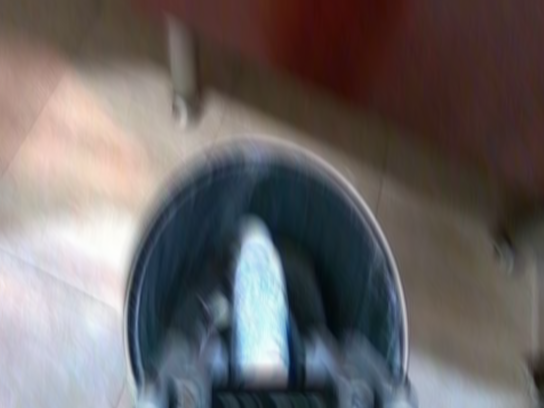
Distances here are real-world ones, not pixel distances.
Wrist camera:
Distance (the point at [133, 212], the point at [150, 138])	4.1 inches
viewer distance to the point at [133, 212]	22.1 inches
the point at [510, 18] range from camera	13.6 inches
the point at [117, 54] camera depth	25.7 inches
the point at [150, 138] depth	23.9 inches
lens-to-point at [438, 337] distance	23.1 inches
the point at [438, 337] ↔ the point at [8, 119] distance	28.7 inches
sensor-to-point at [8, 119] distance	22.4 inches
